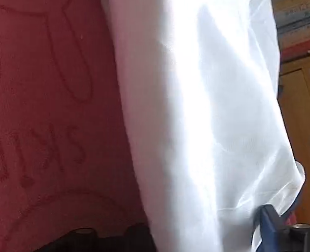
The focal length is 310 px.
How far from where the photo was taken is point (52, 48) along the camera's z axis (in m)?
0.13

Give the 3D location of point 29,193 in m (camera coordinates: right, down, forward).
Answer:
(-0.044, 0.022, 0.100)

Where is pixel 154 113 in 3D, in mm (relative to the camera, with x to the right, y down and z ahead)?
(0, -3, 86)

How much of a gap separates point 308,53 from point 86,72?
34.3cm

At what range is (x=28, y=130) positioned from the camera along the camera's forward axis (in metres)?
0.11

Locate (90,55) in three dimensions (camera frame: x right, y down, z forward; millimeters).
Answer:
(-32, -33, 147)

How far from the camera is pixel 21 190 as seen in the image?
0.10m

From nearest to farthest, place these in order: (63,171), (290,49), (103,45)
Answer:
(63,171)
(103,45)
(290,49)

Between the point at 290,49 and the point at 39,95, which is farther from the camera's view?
the point at 290,49

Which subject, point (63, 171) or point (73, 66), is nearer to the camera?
point (63, 171)

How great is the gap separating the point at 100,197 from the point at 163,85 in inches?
2.52

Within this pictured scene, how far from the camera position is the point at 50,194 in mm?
108

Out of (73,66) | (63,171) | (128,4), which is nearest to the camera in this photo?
(128,4)

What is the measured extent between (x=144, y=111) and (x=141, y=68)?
12 mm

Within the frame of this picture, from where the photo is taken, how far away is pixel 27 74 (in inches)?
4.45

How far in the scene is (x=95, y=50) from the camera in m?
0.15

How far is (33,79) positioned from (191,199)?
7.5 centimetres

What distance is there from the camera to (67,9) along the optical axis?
14.0 cm

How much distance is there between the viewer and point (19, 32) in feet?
0.37

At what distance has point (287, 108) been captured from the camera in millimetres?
389

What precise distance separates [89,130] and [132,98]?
0.05 metres

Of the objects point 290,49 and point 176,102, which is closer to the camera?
point 176,102

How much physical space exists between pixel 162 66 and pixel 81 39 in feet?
0.25
